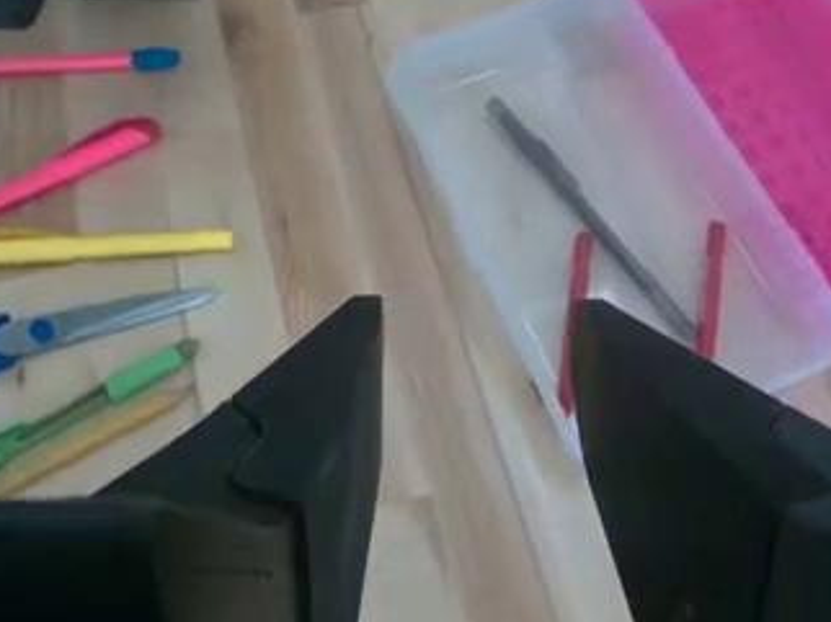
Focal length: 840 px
Q1. Which side of the grey pen seen at [538, 153] do I put my fingers on to slide it farther from the gripper, left or right, in the camera view?
A1. left

Q2. Sorting by position in the frame with the lowest in the image listed first, which of the red pen seen at [125, 138] or the green pen seen at [158, 365] comes first?
A2. the green pen

Q3. Which side edge, left or right, would the red pen seen at [125, 138] leave the frame through if it took the shortest horizontal path out?
A3. left

Q4. If the wrist camera were aimed at the red pen seen at [125, 138], which way should it pan to aim at the grey pen seen at [538, 153], right or left?
A4. right

Q5. If the yellow marker seen at [16, 246] tows the green pen seen at [158, 365] behind it, which way is the pair heading in the image, right or left?
A5. left

Q6. If you stood in front of the camera, facing it, which way, left or right, would you turn your head to look straight at the yellow marker seen at [16, 246]?
A6. right

